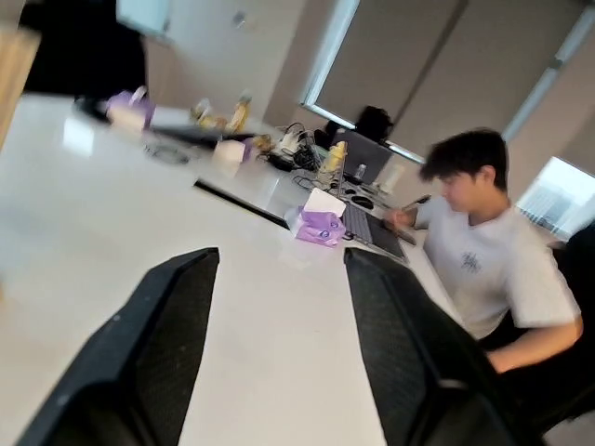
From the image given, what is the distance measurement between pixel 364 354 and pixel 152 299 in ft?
0.197

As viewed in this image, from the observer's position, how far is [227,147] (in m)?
0.851

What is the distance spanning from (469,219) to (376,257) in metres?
0.955

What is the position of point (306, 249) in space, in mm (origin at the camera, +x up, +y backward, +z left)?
(-22, -582, -28)

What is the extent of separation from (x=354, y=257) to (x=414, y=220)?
1.064 meters

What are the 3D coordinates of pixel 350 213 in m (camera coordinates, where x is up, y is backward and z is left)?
(0.082, -0.906, -0.187)

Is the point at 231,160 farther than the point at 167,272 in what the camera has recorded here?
Yes

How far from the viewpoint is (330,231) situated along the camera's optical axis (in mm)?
625

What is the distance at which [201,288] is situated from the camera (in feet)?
0.283

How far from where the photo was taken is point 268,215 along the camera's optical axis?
0.652 meters

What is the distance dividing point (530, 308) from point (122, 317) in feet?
2.879

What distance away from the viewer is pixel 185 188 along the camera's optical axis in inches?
23.42

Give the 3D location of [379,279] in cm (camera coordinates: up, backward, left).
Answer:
(-1.1, -7.5, -2.3)

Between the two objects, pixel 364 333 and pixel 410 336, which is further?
pixel 364 333

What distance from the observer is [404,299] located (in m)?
0.066

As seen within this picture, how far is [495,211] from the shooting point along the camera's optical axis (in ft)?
2.777

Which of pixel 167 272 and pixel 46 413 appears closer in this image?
pixel 46 413

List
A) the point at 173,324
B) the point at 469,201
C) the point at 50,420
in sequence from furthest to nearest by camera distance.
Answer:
the point at 469,201 → the point at 173,324 → the point at 50,420

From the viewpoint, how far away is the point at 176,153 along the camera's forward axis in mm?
739

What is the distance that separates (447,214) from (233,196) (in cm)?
68.9

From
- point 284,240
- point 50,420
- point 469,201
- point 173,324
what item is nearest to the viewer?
point 50,420

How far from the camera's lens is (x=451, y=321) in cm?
6.1

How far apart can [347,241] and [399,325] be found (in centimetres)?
65.5
